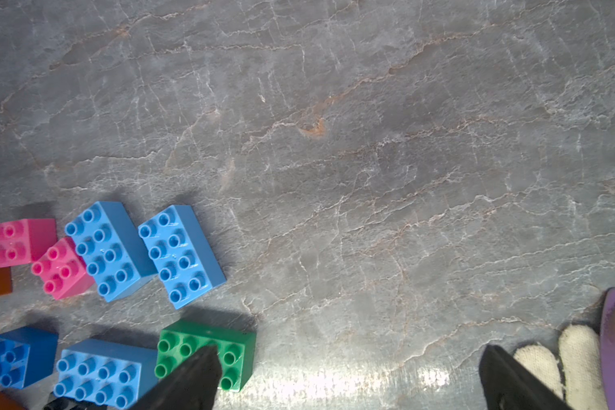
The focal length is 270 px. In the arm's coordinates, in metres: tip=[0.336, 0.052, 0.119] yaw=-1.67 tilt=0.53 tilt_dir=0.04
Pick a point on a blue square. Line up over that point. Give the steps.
Blue square: pixel (171, 233)
Spot straight below the gripper: (360, 292)
Offset right in the picture ≈ -0.137 m
Offset up in the picture ≈ 0.040 m
Picture right, in the arm's axes = (cos(yaw), sin(yaw)) = (cos(-1.67), sin(-1.67)) = (-0.099, -0.995)
Picture up, in the arm's axes = (-sin(yaw), cos(yaw)) = (0.995, -0.099)
Move = offset right × picture right + offset up × picture up = -0.137 × (-0.099, -0.995) + 0.040 × (0.995, -0.099) = (0.053, 0.132) m
Goal = tip + move = (0.336, 0.052) + (0.053, 0.132) = (0.389, 0.184) m
Length of the move = √(0.053² + 0.132²) = 0.142 m
Lined up already (within 0.02 m)? 0.142 ≥ 0.02, so no
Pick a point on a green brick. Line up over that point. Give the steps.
Green brick: pixel (184, 336)
Spot straight below the gripper: (360, 292)
Offset right in the picture ≈ -0.125 m
Offset up in the picture ≈ -0.028 m
Picture right, in the arm's axes = (cos(yaw), sin(yaw)) = (cos(-1.67), sin(-1.67)) = (-0.099, -0.995)
Picture up, in the arm's axes = (-sin(yaw), cos(yaw)) = (0.995, -0.099)
Move = offset right × picture right + offset up × picture up = -0.125 × (-0.099, -0.995) + (-0.028) × (0.995, -0.099) = (-0.015, 0.127) m
Goal = tip + move = (0.336, 0.052) + (-0.015, 0.127) = (0.321, 0.179) m
Length of the move = √((-0.015)² + 0.127²) = 0.128 m
Lined up already (within 0.02 m)? 0.128 ≥ 0.02, so no
